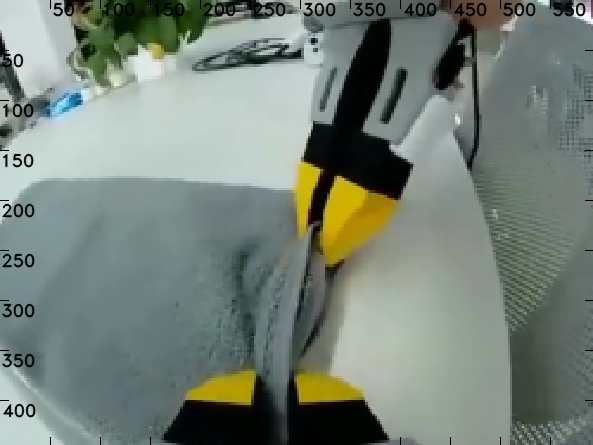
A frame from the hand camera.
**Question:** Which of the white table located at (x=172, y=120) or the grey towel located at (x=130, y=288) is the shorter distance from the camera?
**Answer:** the grey towel

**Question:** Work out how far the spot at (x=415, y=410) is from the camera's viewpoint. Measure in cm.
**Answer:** 10.1 cm

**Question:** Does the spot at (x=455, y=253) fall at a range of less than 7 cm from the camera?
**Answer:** no

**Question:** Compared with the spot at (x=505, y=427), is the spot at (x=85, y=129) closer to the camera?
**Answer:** no

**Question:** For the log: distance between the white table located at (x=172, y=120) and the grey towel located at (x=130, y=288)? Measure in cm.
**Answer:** 27.8 cm

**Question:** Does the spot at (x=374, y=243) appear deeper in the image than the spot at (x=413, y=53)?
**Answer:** yes

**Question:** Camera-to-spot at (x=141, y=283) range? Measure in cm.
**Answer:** 14.2 cm

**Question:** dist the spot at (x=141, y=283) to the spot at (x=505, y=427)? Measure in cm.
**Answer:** 19.9 cm

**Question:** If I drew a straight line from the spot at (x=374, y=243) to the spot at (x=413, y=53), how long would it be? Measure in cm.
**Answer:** 10.9 cm

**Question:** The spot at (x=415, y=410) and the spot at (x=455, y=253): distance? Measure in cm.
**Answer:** 9.7 cm

